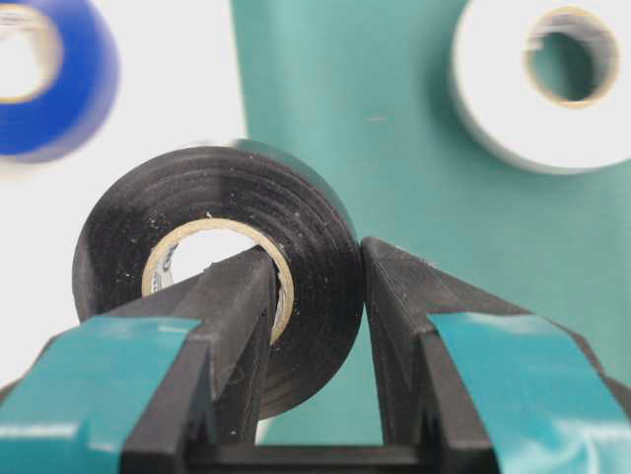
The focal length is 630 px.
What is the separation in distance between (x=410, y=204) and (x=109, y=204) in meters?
0.13

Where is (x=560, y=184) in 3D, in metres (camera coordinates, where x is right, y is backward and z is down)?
(0.094, -0.232, -0.018)

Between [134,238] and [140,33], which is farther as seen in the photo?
[140,33]

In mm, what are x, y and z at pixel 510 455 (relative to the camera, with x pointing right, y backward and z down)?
(21, -65, 23)

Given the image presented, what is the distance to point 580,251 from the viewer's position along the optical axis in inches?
9.04

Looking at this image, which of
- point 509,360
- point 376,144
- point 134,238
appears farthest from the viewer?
point 376,144

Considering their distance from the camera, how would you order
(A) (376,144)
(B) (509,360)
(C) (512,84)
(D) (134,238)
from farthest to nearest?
(A) (376,144), (C) (512,84), (D) (134,238), (B) (509,360)

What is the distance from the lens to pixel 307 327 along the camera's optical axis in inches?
5.56

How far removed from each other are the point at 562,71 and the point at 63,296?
0.21 meters

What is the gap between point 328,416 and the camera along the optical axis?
0.23 metres

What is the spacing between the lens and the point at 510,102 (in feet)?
0.71

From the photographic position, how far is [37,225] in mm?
245

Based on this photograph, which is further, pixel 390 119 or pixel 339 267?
pixel 390 119

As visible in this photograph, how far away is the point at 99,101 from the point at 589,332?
0.650 feet

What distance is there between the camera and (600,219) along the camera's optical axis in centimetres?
23.0

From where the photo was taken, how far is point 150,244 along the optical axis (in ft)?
0.45

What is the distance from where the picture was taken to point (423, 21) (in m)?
0.24

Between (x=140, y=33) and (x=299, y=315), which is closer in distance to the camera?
(x=299, y=315)

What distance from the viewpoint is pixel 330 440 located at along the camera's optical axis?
0.23m

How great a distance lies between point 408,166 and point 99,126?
119 mm

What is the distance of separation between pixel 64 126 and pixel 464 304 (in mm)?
171

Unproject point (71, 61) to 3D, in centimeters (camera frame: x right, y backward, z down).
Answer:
(-8.5, -22.8, -6.2)
